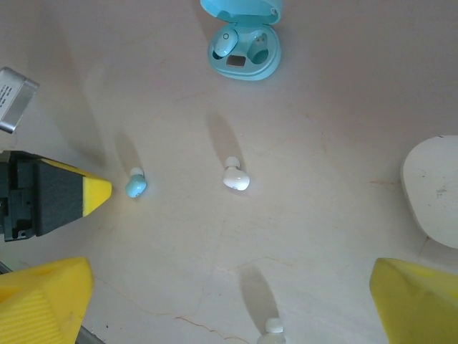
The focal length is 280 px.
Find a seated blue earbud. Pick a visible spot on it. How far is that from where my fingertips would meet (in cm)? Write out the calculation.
Where the fingertips would meet: at (231, 272), depth ≈ 9.4 cm
Seated blue earbud: at (225, 44), depth ≈ 20.8 cm
Forward = object depth − fingertip depth = 20.8 − 9.4 = 11.4 cm
Right of the fingertips ≈ -0.3 cm
Down from the fingertips ≈ -12.8 cm
Total distance = √(forward² + right² + down²) = √(11.4² + (-0.3)² + (-12.8)²) = 17.1 cm
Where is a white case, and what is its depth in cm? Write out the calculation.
Position in the image: (433, 189)
Edge pixels: (429, 138), (429, 236)
Apparent size = 236 − 138 = 98 px
Real size ≈ 5.2 cm
Distance = focal length × real size / apparent size = 280 × 5.2 / 98 = 14.9 cm
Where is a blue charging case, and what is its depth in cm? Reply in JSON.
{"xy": [243, 53], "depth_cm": 20.8}
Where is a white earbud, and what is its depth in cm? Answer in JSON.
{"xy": [235, 179], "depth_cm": 21.0}
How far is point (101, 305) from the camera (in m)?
0.280
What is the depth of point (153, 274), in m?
0.254
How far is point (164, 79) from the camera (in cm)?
26.3
